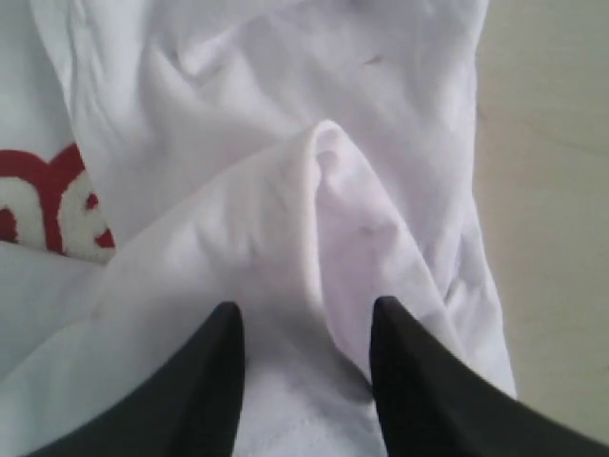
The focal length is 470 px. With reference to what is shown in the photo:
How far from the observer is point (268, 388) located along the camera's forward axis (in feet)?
0.442

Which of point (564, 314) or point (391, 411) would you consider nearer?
point (391, 411)

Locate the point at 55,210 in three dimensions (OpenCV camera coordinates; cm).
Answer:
(-10.2, 0.1, 19.5)

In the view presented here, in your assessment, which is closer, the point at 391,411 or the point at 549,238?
the point at 391,411

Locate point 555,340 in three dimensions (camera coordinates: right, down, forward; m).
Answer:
(0.076, 0.040, 0.143)

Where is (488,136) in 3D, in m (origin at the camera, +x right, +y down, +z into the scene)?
(0.056, -0.022, 0.142)

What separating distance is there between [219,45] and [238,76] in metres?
0.012

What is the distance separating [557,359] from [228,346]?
0.102 metres

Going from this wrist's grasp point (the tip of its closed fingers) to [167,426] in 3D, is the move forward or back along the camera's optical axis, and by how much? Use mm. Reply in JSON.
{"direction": "back", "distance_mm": 54}

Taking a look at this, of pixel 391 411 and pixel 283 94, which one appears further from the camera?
pixel 283 94

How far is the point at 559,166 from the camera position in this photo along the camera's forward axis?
0.137m

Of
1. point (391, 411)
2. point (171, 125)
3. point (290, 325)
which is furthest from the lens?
point (171, 125)

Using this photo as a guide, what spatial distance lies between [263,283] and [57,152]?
11.6 centimetres

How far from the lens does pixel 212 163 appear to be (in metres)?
0.161

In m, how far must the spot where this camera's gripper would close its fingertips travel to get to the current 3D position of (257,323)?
0.017

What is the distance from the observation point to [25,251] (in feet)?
0.653

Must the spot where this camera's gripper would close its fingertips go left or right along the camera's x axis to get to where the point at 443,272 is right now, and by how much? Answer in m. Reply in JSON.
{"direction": "right", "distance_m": 0.043}

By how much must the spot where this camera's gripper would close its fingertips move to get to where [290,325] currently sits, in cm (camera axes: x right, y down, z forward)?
(-0.3, 0.0, 1.0)

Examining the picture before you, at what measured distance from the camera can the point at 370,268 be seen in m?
0.137

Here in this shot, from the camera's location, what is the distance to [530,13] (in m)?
0.136

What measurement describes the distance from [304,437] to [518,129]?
0.109 m

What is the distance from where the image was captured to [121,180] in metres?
0.176

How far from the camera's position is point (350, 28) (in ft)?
0.468

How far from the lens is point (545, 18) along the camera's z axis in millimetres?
134

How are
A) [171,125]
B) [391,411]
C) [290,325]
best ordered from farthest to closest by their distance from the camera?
[171,125] → [290,325] → [391,411]

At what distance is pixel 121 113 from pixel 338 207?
0.291ft

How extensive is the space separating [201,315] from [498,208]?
0.094 m
